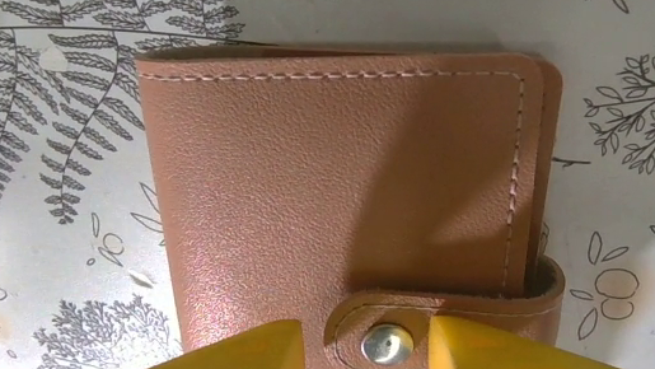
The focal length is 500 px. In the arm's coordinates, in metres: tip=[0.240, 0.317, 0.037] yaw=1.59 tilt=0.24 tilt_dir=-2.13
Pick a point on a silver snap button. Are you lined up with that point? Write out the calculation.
Silver snap button: pixel (394, 342)
Spot straight below the gripper: (367, 342)
Offset right in the image ≈ 0.005 m
Offset up in the image ≈ 0.001 m
Image right, in the arm's axes = (cos(yaw), sin(yaw)) = (cos(1.59), sin(1.59)) = (-0.019, 1.000)
Image up, in the arm's axes = (-sin(yaw), cos(yaw)) = (-1.000, -0.019)
Move = offset right × image right + offset up × image up = 0.005 × (-0.019, 1.000) + 0.001 × (-1.000, -0.019) = (-0.001, 0.005) m
New position = tip + move = (0.240, 0.317) + (-0.001, 0.005) = (0.239, 0.322) m
Length of the move = √((-0.001)² + 0.005²) = 0.005 m
Lined up (within 0.02 m)? 0.005 < 0.02, so yes
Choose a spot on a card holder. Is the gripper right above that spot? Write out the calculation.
Card holder: pixel (346, 180)
Spot straight below the gripper: (367, 342)
Offset right in the image ≈ -0.004 m
Offset up in the image ≈ 0.032 m
Image right, in the arm's axes = (cos(yaw), sin(yaw)) = (cos(1.59), sin(1.59)) = (-0.019, 1.000)
Image up, in the arm's axes = (-sin(yaw), cos(yaw)) = (-1.000, -0.019)
Move = offset right × image right + offset up × image up = -0.004 × (-0.019, 1.000) + 0.032 × (-1.000, -0.019) = (-0.032, -0.005) m
New position = tip + move = (0.240, 0.317) + (-0.032, -0.005) = (0.208, 0.312) m
Length of the move = √((-0.032)² + (-0.005)²) = 0.032 m
Lined up (within 0.02 m)? 0.032 ≥ 0.02, so no
